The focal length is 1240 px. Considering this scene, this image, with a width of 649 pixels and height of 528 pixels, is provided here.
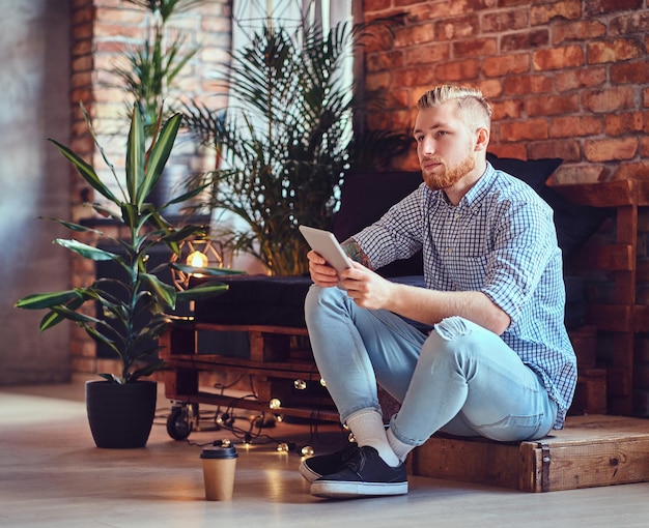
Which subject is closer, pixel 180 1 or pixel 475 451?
pixel 475 451

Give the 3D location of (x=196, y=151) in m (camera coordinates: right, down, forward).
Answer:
(-0.69, -0.61, 6.64)

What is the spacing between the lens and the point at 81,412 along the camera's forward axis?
5.36 metres

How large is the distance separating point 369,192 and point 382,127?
853 millimetres

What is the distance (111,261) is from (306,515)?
12.6 ft

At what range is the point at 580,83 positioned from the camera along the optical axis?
4.54 meters

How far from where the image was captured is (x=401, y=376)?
11.0 ft

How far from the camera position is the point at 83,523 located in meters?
2.84

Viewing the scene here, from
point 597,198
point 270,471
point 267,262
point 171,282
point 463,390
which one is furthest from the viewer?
point 171,282

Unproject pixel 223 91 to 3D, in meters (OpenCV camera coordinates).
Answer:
(-0.55, -0.94, 6.75)

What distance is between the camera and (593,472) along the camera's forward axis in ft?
11.1

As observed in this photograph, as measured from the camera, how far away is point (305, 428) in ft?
16.1

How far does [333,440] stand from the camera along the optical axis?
4.52 metres

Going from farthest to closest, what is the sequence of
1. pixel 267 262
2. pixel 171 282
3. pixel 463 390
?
pixel 171 282 > pixel 267 262 > pixel 463 390

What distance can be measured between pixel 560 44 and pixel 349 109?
103 cm

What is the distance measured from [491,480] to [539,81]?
1.86 metres

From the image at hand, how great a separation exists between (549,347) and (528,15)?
72.6 inches

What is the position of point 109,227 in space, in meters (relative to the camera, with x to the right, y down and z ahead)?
(-1.15, -0.20, 6.59)

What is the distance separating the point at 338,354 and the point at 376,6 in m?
2.53

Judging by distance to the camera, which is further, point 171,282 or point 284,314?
point 171,282

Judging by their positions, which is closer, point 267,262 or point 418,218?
point 418,218

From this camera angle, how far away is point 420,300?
3.09 m

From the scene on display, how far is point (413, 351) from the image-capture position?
3344mm
